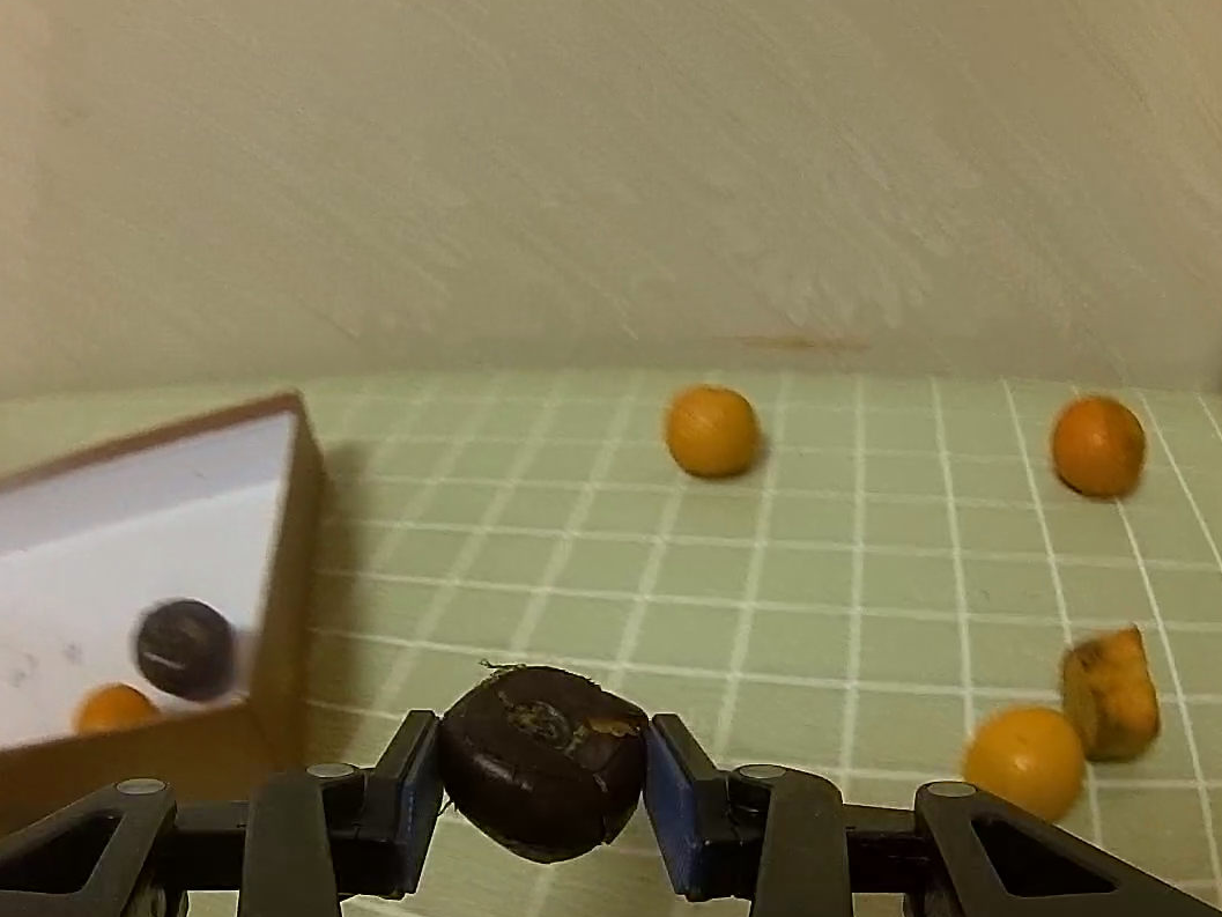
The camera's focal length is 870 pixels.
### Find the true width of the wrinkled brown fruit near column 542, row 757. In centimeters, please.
3.4 cm.

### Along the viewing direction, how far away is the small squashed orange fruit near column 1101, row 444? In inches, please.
11.5 in.

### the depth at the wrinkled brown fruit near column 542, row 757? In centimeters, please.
13.0 cm.

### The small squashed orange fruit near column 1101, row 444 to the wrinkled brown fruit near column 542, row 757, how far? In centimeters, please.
28.3 cm.

